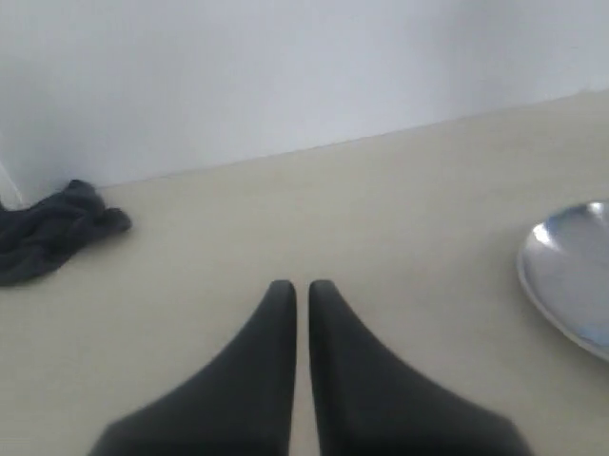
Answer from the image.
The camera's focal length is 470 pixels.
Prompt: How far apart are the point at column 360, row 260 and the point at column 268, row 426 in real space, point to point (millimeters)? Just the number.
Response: 383

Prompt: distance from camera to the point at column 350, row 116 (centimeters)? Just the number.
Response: 63

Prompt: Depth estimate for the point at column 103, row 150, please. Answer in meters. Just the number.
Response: 0.64

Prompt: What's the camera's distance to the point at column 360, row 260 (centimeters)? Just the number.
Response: 43

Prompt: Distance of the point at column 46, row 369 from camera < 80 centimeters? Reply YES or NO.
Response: YES.

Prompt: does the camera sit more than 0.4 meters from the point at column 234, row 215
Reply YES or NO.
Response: YES.

